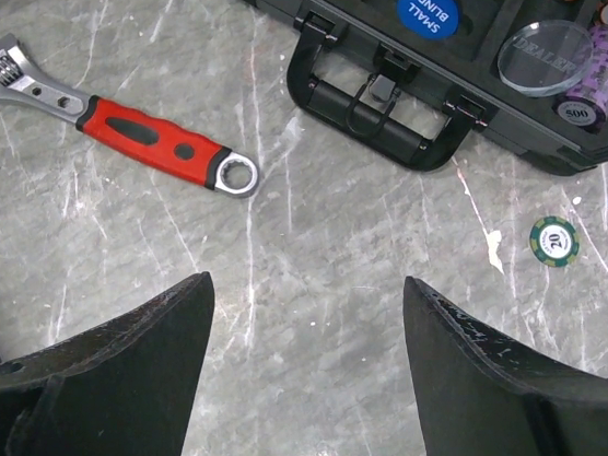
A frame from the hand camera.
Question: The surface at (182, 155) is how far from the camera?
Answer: 341 millimetres

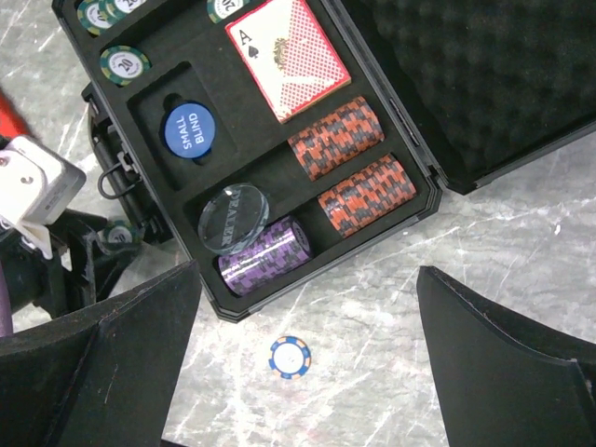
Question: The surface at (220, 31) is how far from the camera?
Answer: 335 millimetres

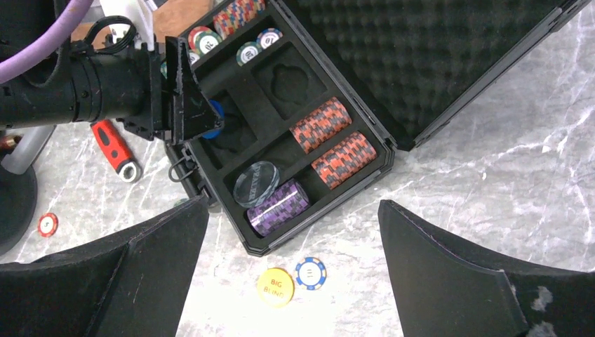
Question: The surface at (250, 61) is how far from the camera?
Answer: 407 millimetres

